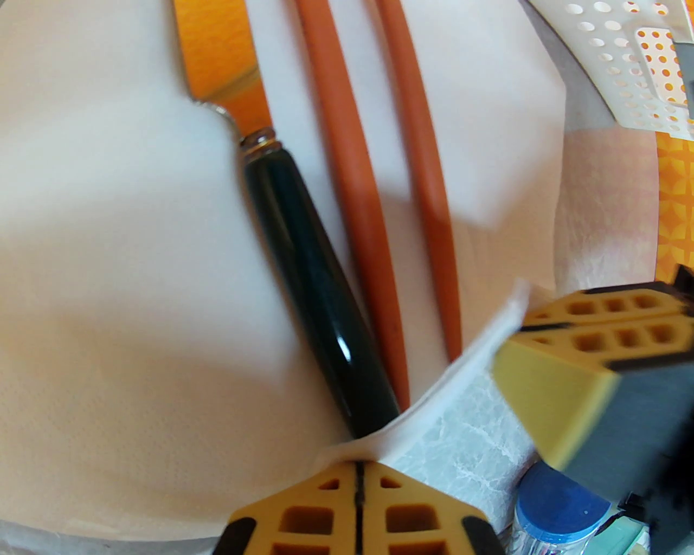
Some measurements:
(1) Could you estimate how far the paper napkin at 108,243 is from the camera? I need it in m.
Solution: Estimated at 0.053 metres.
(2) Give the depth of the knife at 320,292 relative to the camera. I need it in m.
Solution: About 0.072 metres.
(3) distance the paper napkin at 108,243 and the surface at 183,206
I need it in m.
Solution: Around 0.016 metres, point to point.
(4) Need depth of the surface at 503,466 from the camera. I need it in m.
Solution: Roughly 0.165 metres from the viewpoint.
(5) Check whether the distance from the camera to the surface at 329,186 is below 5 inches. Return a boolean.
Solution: True
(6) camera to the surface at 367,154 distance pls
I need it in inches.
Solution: Depth: 3.0 inches.
